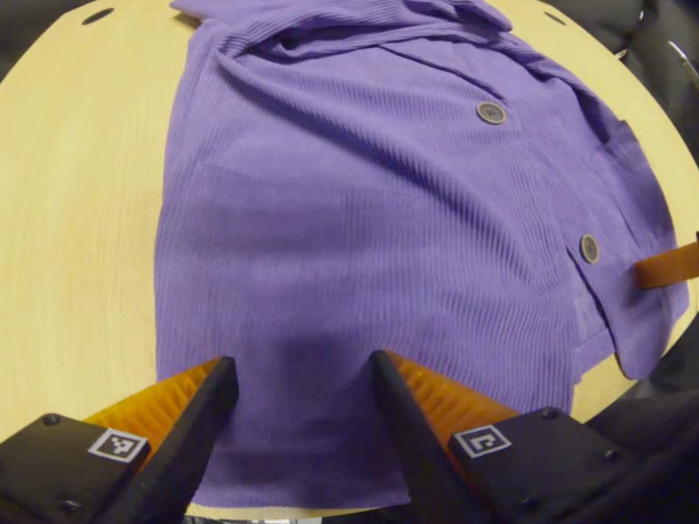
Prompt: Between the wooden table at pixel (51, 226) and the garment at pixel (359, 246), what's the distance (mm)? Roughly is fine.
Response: About 207 mm, straight-line.

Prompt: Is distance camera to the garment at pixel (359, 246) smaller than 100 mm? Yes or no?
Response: No.

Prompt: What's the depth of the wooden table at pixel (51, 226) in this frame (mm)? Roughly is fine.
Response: Maybe 143 mm.

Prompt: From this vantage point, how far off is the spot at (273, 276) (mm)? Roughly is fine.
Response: It's roughly 158 mm from the lens.

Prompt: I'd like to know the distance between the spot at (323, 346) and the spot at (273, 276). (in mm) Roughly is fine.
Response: It's about 47 mm.

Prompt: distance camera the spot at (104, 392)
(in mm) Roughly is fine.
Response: 126 mm or so.

